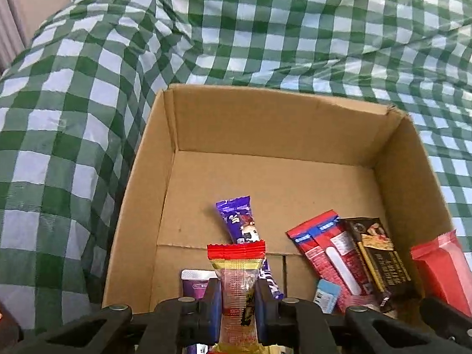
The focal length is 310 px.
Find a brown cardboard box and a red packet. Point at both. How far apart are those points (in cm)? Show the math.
Brown cardboard box: pixel (305, 156), depth ~ 37.5 cm
Red packet: pixel (439, 260), depth ~ 15.9 cm
Difference across the image ~ 10.5 cm
Depth difference = 37.5 - 15.9 = 21.6 cm
Straight-line distance = sqrt(difference across the image**2 + depth difference**2) = sqrt(10.5**2 + 21.6**2) = 24.0 cm
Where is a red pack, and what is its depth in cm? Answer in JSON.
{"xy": [321, 237], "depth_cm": 31.8}
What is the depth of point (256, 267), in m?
0.149
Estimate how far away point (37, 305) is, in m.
0.180
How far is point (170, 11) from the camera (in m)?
0.447
